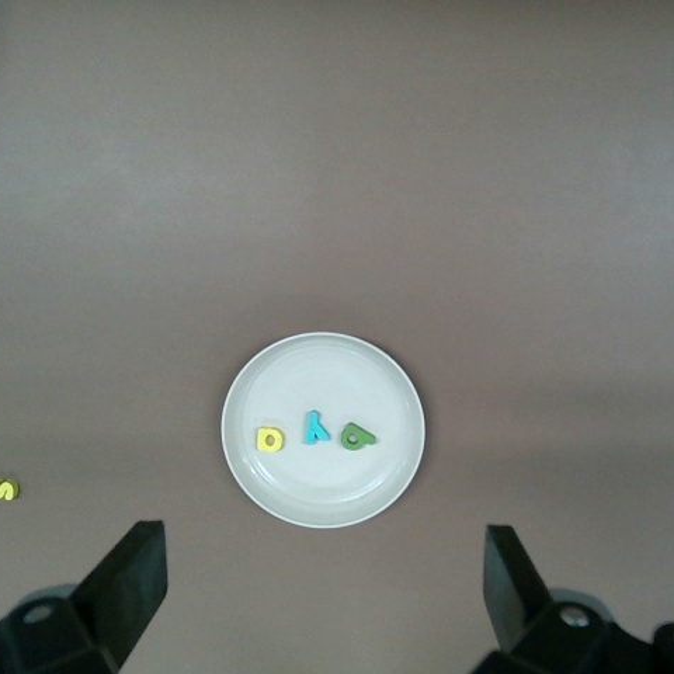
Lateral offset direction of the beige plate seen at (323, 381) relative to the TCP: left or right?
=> Left.
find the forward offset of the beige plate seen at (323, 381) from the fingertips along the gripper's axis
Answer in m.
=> Roughly 0.379 m.
